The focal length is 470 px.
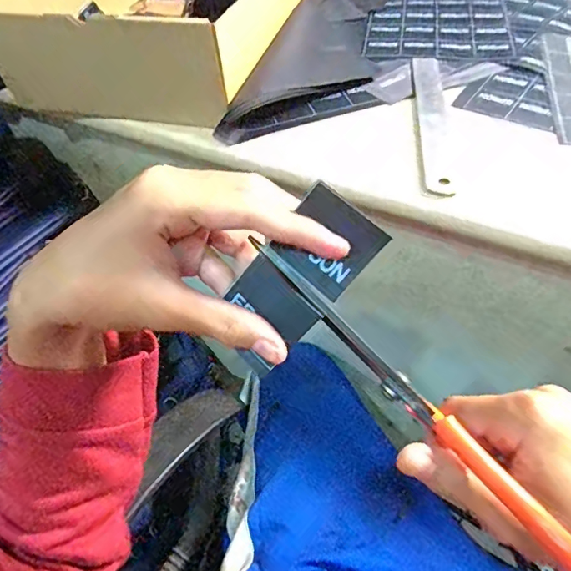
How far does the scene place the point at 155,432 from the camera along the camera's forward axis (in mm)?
461

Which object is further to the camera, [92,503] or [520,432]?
[92,503]

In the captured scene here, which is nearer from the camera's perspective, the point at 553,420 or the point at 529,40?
the point at 553,420

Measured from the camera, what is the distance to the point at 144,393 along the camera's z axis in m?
0.297

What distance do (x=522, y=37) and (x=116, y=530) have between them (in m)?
0.628

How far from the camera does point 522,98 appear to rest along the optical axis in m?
0.462

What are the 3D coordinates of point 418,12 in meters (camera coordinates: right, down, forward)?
(0.168, -0.344, 0.599)

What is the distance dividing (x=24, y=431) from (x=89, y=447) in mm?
36

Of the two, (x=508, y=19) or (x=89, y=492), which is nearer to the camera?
(x=89, y=492)

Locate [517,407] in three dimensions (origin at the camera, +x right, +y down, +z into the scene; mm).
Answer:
(104, 55, 213)

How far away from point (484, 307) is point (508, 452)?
0.924 ft

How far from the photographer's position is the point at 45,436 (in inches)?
10.57

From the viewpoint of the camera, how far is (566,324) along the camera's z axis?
1.406 feet

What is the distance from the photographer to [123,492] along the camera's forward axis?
31.5 centimetres

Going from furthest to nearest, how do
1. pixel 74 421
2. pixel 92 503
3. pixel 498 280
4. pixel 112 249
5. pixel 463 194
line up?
pixel 498 280, pixel 463 194, pixel 92 503, pixel 74 421, pixel 112 249

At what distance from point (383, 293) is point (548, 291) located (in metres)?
0.167

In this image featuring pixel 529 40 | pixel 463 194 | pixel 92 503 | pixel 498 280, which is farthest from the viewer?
pixel 529 40

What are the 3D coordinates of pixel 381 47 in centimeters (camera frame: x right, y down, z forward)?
(11.2, -27.6, 55.0)

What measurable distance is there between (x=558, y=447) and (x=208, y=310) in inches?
6.29

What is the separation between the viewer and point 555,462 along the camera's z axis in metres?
0.200

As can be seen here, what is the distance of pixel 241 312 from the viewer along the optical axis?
0.210m

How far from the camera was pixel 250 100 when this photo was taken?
0.431 metres

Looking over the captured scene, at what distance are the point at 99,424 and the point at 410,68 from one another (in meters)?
0.464
